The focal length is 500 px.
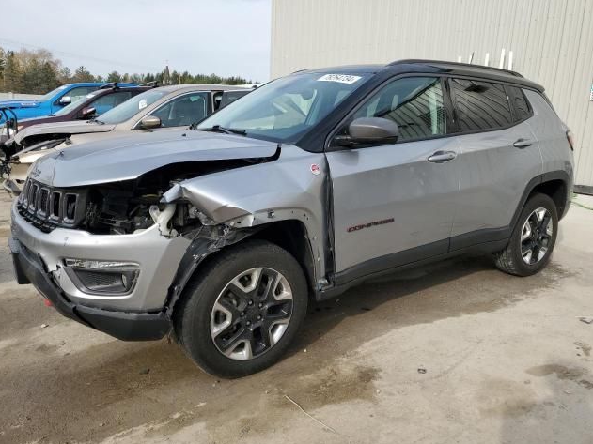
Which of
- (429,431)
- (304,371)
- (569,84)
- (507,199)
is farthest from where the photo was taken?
(569,84)

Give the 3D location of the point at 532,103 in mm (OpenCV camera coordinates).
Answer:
(2140, -1074, 4560)

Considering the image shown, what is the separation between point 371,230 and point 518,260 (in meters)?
2.04

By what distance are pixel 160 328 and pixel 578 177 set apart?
910cm

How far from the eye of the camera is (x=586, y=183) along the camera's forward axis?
9.29 metres

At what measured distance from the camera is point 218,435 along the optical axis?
98.8 inches

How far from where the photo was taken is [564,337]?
357 cm

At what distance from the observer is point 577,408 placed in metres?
2.72

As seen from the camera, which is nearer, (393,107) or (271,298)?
(271,298)

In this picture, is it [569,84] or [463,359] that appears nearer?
[463,359]

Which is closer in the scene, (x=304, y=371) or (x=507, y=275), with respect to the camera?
(x=304, y=371)

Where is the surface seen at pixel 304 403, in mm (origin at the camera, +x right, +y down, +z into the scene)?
(47, 999, 2765)

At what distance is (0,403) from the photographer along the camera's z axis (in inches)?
110

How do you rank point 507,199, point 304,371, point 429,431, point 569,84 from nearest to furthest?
point 429,431
point 304,371
point 507,199
point 569,84

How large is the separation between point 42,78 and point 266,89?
174 feet

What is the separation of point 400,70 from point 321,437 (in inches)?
97.7

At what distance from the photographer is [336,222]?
3090 mm

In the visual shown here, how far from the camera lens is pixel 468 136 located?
3881 mm

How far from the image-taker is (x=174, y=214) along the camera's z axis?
2.60m

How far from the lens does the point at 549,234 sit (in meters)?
4.85

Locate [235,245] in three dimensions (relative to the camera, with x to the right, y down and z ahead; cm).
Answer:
(-34, 13, 281)

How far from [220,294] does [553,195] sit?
373cm

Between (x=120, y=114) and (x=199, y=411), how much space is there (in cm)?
542
